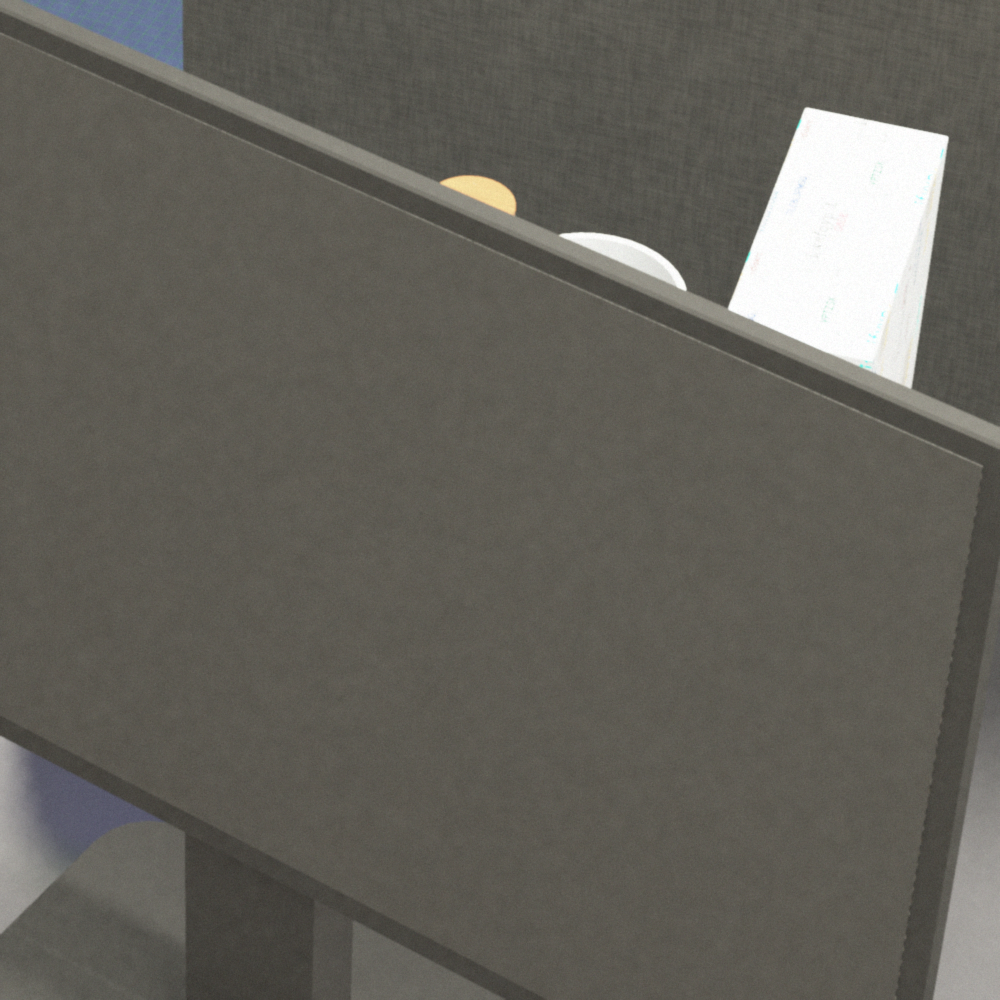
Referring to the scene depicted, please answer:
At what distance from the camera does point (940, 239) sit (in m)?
2.103

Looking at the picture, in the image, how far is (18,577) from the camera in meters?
1.401

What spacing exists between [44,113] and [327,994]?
14.61 inches

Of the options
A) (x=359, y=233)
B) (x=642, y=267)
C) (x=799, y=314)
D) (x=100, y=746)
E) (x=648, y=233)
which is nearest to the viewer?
(x=359, y=233)

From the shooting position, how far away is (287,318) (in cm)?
124.8

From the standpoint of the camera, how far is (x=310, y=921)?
4.711 ft

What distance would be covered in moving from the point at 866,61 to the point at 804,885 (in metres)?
0.860

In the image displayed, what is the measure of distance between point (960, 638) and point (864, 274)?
1.318 ft

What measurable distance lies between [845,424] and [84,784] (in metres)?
0.554

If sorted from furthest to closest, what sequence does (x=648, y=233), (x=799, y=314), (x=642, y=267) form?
(x=648, y=233)
(x=642, y=267)
(x=799, y=314)

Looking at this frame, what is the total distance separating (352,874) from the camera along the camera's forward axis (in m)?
1.389

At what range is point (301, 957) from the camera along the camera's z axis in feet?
4.761

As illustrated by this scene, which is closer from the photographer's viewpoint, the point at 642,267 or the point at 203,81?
the point at 203,81

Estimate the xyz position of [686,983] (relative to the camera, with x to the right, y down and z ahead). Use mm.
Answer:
(59, 154, 1321)

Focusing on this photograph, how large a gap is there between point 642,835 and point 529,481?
0.132m

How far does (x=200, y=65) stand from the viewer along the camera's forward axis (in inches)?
86.88

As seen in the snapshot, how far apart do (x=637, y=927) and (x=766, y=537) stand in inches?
7.33

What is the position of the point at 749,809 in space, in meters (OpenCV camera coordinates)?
(0.076, 0.094, 1.256)

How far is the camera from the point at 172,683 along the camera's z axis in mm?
1385

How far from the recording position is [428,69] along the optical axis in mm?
2153

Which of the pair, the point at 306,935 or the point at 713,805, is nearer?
the point at 713,805

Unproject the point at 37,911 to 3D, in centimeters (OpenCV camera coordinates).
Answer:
(-17.3, 15.4, 155.2)

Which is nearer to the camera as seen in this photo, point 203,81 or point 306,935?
point 203,81
